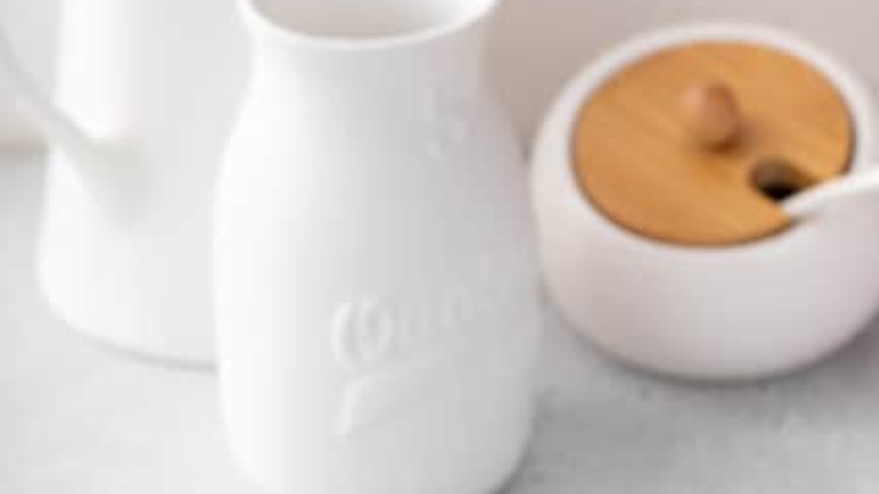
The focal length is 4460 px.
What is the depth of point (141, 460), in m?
1.213
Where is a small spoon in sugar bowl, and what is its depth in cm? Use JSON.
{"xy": [849, 188], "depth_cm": 118.7}
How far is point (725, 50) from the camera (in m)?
1.229
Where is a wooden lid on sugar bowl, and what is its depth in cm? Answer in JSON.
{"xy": [709, 143], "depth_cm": 120.8}
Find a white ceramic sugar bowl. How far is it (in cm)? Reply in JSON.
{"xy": [717, 200], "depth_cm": 120.1}
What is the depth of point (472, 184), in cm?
113.6
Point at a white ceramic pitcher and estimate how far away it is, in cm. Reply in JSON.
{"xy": [375, 237], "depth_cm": 113.0}
